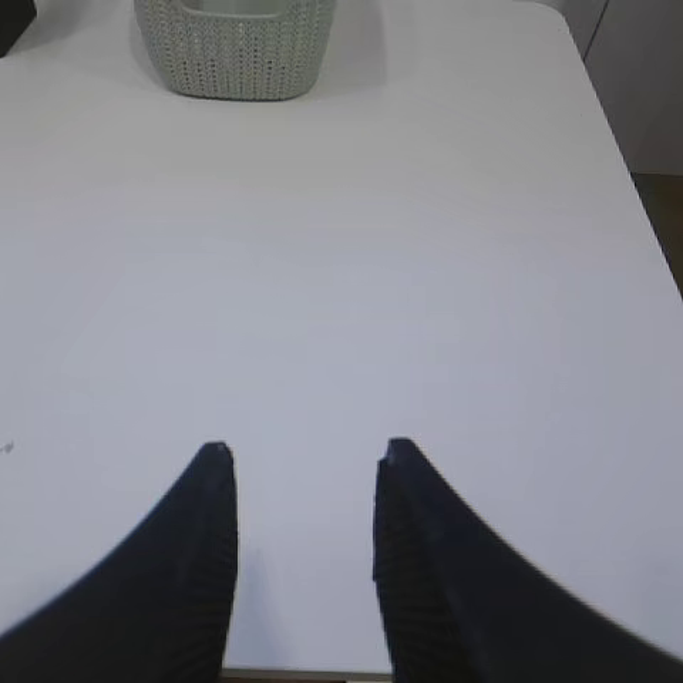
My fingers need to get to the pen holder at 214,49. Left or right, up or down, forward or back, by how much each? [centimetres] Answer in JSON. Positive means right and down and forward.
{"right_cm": -5.5, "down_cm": -3.9, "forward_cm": 43.7}
